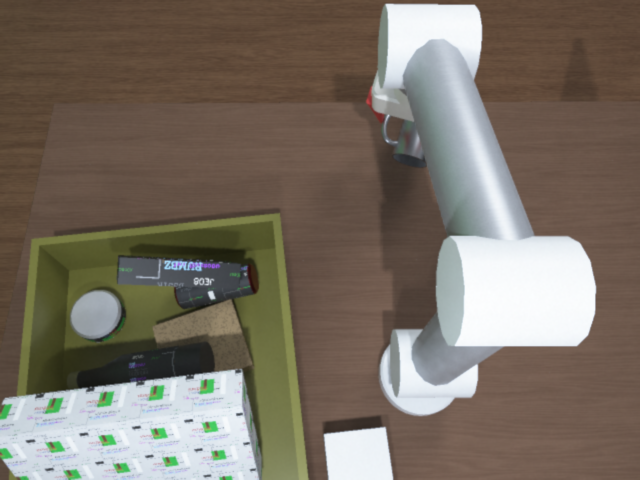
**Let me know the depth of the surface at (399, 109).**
81.7 cm

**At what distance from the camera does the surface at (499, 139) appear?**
109.4 cm

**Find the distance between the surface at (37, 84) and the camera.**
189.4 cm

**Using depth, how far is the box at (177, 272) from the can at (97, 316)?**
23.3 cm

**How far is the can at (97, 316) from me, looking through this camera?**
89.2 cm

